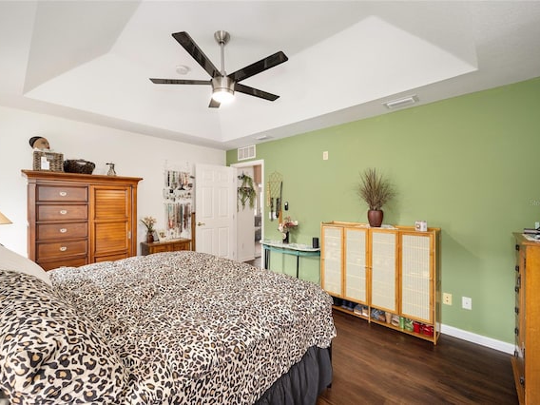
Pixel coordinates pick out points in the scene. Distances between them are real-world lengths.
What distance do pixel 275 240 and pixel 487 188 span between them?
9.73ft

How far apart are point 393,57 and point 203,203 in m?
3.56

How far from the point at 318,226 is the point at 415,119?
6.32ft

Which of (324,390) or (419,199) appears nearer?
(324,390)

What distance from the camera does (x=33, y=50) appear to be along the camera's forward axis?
205 centimetres

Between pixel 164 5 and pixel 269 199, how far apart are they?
3179mm

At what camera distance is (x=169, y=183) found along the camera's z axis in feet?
14.3

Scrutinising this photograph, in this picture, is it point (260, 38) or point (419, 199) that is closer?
point (260, 38)

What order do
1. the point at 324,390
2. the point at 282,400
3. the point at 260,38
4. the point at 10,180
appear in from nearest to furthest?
the point at 282,400 < the point at 324,390 < the point at 260,38 < the point at 10,180

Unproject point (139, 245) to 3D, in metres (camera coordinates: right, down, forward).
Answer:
(-2.13, 0.70, 3.94)

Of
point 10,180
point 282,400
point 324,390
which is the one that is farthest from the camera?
point 10,180

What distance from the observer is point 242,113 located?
3.94 m

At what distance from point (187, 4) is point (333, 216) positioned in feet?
9.86

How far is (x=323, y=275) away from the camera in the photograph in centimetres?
342

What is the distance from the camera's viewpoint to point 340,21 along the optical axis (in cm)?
230

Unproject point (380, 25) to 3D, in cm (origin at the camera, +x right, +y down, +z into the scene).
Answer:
(100, -162, 232)

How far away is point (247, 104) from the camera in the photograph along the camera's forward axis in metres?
3.74

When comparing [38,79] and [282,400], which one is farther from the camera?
[38,79]

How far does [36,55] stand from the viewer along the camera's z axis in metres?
2.13

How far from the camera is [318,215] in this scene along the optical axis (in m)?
3.94

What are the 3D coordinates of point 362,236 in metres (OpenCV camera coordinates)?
(1.11, 0.41, 3.07)

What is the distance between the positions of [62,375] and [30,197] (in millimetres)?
2907

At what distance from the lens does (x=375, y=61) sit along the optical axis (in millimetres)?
2574
